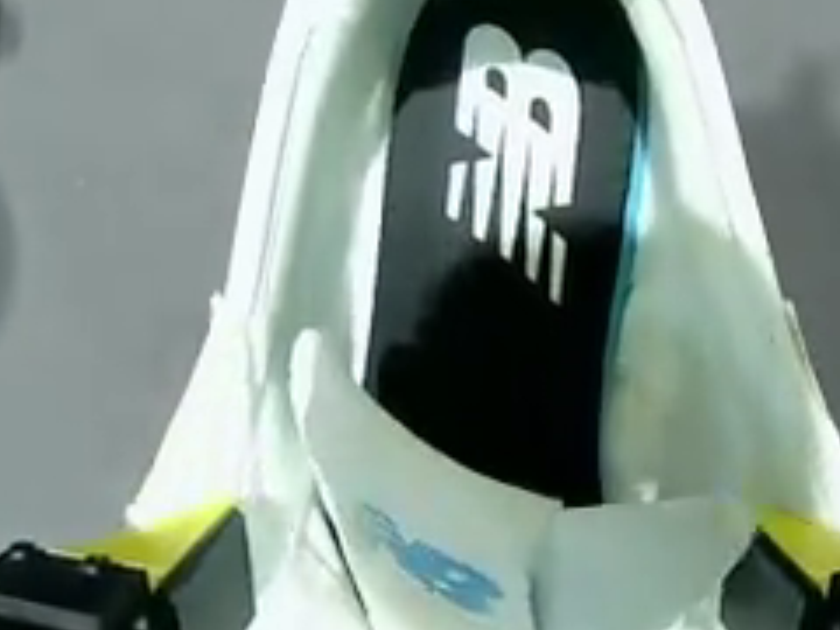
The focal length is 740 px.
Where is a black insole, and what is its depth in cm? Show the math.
Position in the image: (512, 166)
Opposite edges: (386, 206), (626, 231)
Span in the image = sqrt((626 - 386)^2 + (231 - 206)^2) = 241 px
Physical span: about 5.3 cm
Depth = focal length * physical span / span in the image = 740 * 5.3 / 241 = 16.3 cm
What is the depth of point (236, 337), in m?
0.12
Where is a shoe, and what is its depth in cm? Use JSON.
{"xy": [502, 400], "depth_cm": 16.4}
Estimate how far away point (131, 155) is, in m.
0.21
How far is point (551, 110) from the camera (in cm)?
15.8
